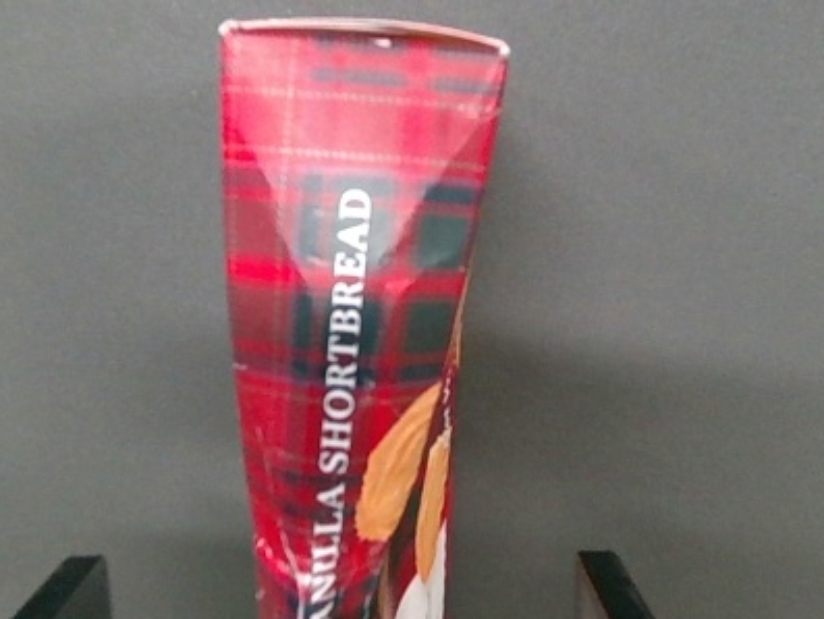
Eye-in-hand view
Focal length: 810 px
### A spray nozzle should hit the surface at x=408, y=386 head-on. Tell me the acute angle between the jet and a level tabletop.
49°

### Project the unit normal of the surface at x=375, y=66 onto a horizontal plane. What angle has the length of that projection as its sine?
15°

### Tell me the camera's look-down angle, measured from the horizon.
78°

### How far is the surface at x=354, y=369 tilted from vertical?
74°

